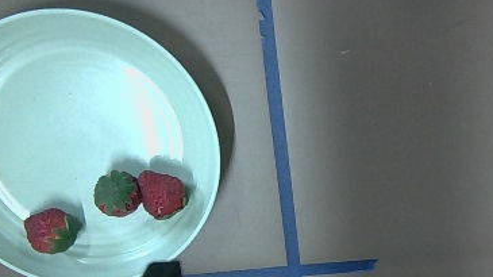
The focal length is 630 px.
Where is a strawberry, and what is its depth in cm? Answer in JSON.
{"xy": [162, 192], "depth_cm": 42.5}
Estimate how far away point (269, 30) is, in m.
0.425
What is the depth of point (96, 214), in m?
0.457
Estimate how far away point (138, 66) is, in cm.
41.9
